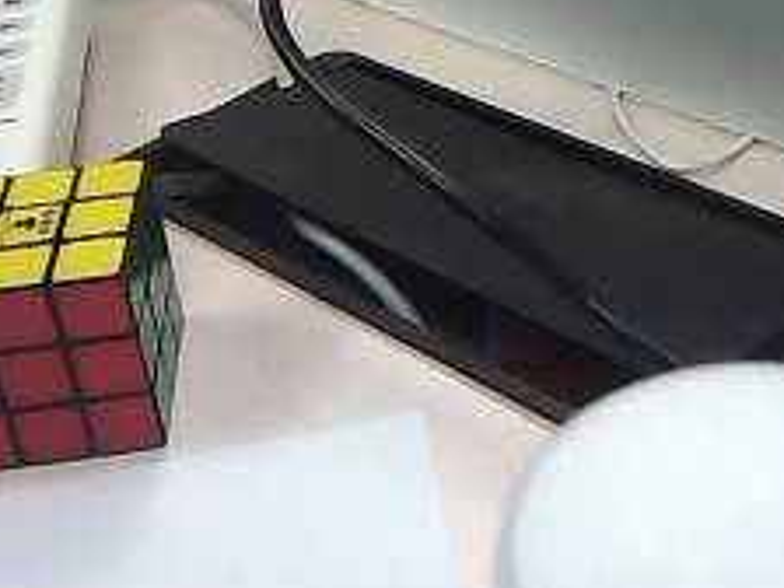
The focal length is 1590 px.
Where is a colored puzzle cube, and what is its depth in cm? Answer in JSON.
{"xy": [36, 306], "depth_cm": 40.4}
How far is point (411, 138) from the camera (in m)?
0.55
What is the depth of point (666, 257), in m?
0.47
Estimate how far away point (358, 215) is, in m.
0.50
